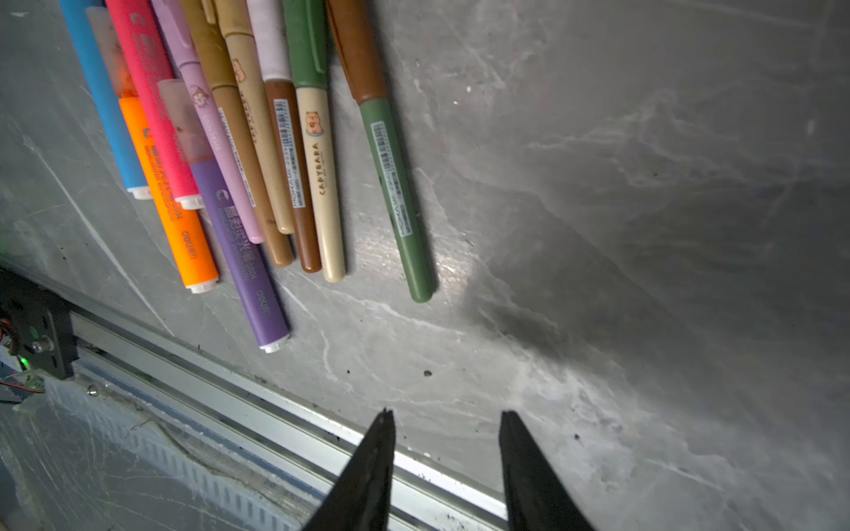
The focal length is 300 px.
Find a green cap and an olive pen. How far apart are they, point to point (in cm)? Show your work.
Green cap: at (311, 43), depth ≈ 11.5 cm
Olive pen: at (367, 83), depth ≈ 11.3 cm
Offset in the image plane ≈ 2.8 cm
Depth offset = 11.5 − 11.3 = 0.2 cm
Distance = √(offset in the image plane² + depth offset²) = √(2.8² + 0.2²) = 2.8 cm
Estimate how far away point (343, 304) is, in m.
0.16
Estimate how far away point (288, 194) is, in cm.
13.8
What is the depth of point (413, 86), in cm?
11.9
